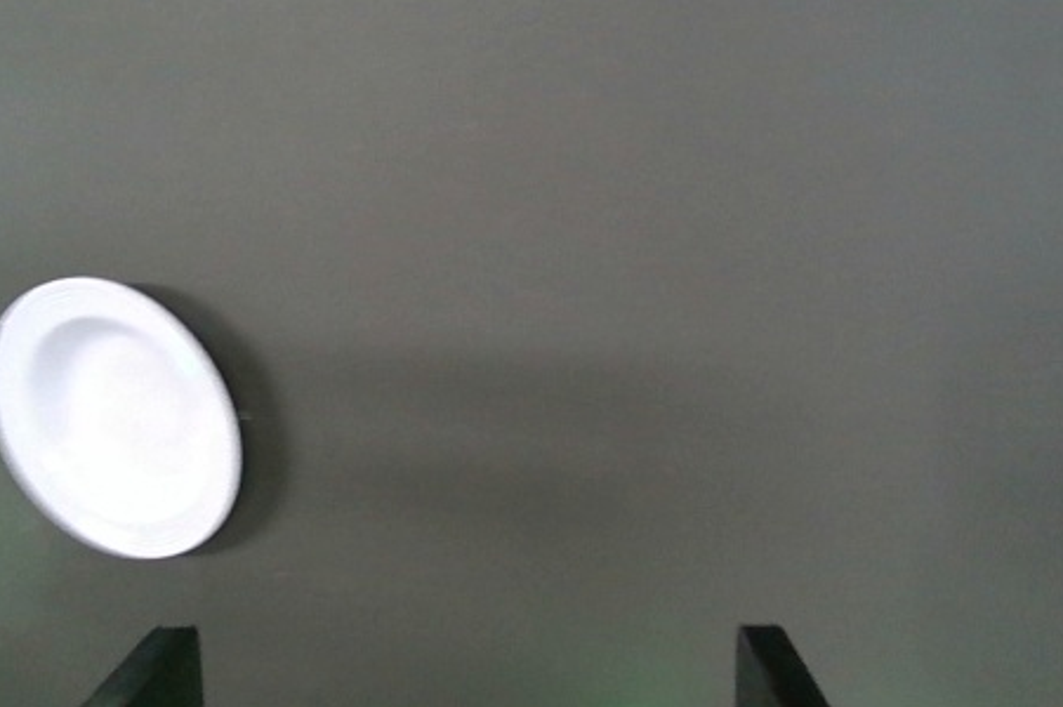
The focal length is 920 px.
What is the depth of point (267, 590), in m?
0.714
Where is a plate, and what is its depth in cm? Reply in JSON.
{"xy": [109, 404], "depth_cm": 69.3}
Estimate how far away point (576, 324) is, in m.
0.566
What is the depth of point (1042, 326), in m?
0.482
